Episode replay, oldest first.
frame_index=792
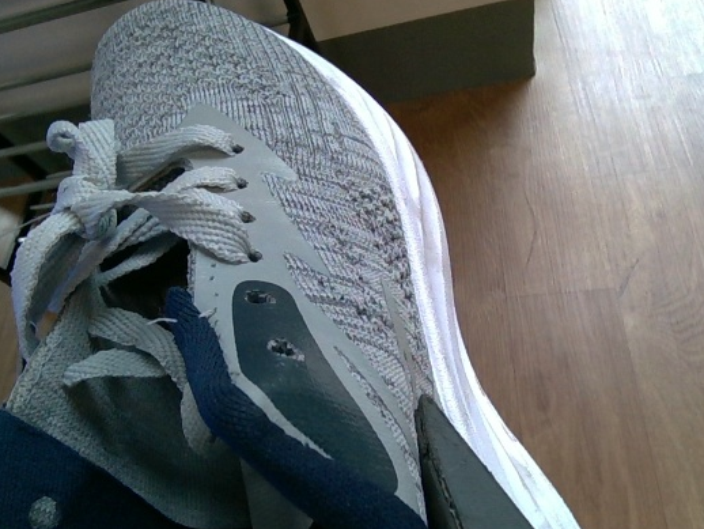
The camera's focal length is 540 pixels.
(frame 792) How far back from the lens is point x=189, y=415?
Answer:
Roughly 0.079 metres
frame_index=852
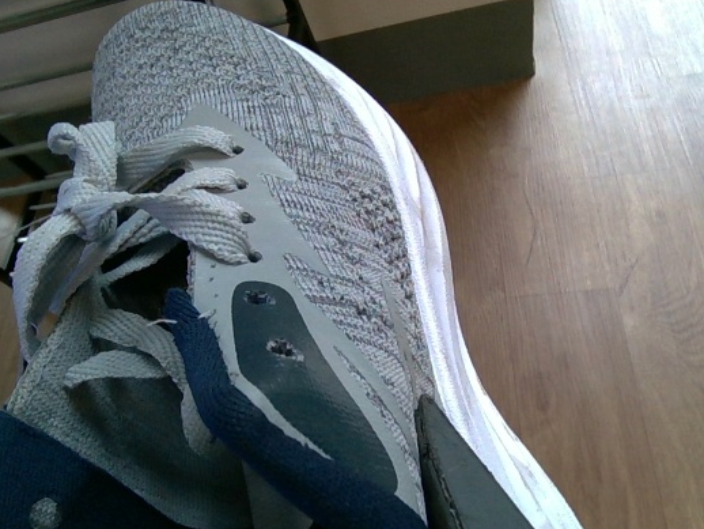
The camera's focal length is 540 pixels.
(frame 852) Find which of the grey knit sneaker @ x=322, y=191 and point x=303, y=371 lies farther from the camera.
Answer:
The grey knit sneaker @ x=322, y=191
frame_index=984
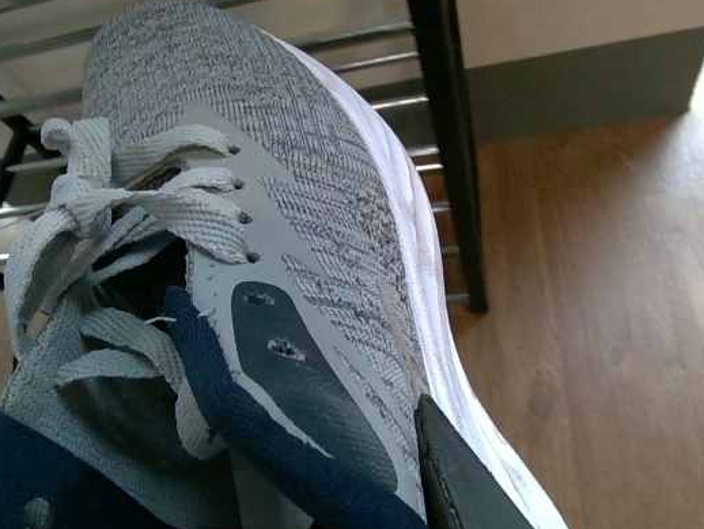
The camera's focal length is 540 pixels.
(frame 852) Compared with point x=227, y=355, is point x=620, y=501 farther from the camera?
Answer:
Yes
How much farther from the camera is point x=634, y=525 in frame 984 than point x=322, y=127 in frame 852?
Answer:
0.315 metres
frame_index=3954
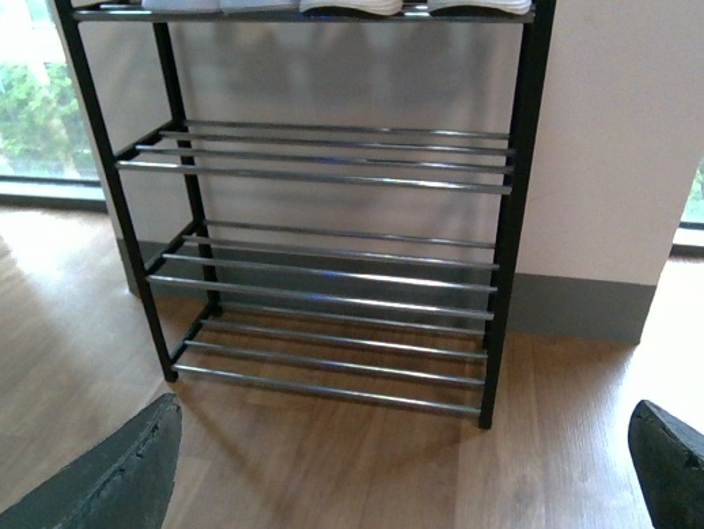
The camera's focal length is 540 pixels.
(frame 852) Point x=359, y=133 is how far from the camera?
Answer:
Roughly 0.142 metres
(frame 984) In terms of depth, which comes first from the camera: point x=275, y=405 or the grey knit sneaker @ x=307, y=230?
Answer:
Point x=275, y=405
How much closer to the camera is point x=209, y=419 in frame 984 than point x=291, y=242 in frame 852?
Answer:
0.036 metres
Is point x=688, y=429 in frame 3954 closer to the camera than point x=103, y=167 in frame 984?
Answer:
Yes
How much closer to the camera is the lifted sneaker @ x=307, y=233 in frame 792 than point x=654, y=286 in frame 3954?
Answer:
0.736 metres
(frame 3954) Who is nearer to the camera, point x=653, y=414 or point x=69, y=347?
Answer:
Point x=653, y=414
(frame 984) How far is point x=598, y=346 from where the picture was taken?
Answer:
Roughly 0.540 metres
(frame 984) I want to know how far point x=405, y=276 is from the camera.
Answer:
Roughly 0.120 metres
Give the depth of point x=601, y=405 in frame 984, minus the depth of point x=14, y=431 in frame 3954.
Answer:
-0.300 metres
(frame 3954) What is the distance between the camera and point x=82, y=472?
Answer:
Roughly 0.075 metres
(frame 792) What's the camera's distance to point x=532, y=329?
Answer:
Roughly 0.564 metres
